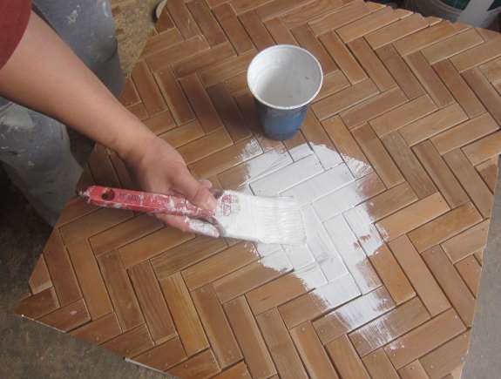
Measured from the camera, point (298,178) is 27.9 inches away.
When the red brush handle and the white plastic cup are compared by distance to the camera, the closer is the red brush handle.
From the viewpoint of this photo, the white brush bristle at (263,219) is 26.4 inches away.
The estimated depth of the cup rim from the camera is 27.4 inches.
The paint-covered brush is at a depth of 26.0 inches.
